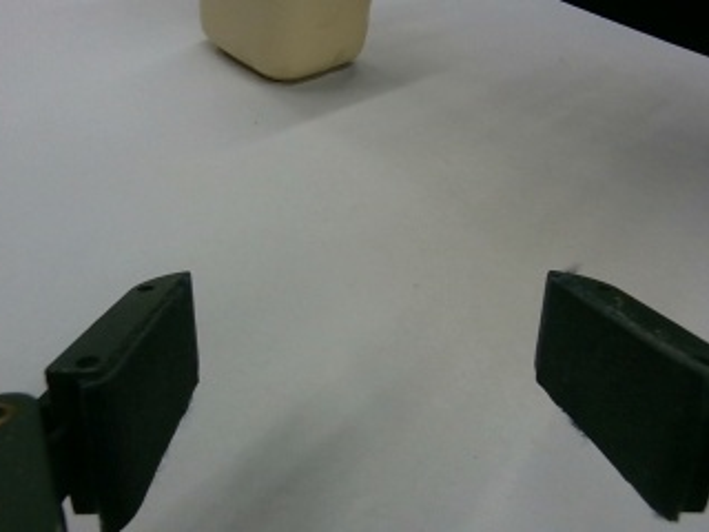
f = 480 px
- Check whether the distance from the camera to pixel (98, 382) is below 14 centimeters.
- yes
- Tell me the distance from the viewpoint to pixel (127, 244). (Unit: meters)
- 0.17 meters
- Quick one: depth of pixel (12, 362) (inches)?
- 5 inches
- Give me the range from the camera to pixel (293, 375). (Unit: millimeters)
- 149 millimeters
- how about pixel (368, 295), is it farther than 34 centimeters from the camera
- no
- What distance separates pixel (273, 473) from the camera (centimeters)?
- 13 centimeters
